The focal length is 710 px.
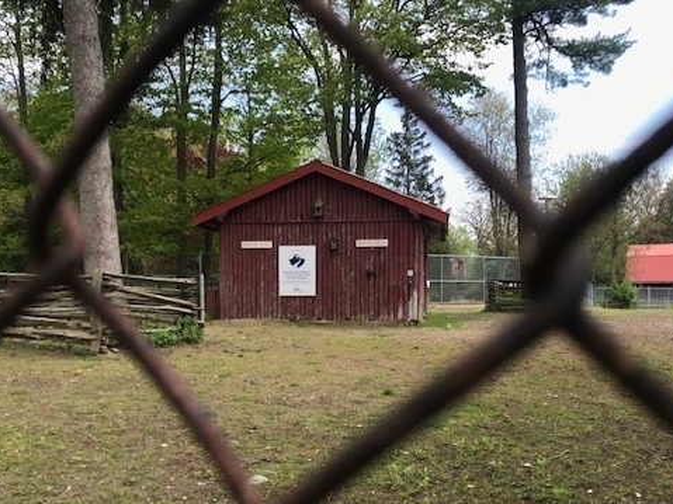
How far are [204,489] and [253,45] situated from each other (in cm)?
1812

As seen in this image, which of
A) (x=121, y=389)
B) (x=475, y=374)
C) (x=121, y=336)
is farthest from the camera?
(x=121, y=389)

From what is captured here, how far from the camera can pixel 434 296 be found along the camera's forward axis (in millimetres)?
25267

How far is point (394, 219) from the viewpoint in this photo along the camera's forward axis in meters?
15.0

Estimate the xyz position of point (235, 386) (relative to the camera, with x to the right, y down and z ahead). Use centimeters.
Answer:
(-96, 128, 678)

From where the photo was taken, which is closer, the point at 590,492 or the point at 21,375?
the point at 590,492

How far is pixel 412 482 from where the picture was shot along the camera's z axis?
383cm

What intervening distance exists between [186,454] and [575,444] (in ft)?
8.12

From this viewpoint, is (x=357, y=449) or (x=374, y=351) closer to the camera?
(x=357, y=449)

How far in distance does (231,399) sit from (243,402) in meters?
0.17

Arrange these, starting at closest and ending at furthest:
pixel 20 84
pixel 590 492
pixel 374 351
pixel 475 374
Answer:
pixel 475 374 → pixel 590 492 → pixel 374 351 → pixel 20 84

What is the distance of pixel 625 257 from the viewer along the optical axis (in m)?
27.9

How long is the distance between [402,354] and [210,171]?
12.7m

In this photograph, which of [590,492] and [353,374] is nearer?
[590,492]

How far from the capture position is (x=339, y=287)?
15.1 metres

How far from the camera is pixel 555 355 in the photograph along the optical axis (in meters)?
8.76

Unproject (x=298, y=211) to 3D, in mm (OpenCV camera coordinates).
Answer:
(-804, -864, 15137)

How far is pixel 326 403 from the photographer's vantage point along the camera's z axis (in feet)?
19.7

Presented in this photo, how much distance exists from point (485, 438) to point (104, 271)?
6335mm

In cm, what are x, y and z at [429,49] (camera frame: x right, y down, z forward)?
(270, -589, 2079)

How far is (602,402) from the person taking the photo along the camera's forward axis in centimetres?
596

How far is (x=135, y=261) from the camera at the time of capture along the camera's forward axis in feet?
72.7

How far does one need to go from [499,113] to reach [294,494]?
254 cm
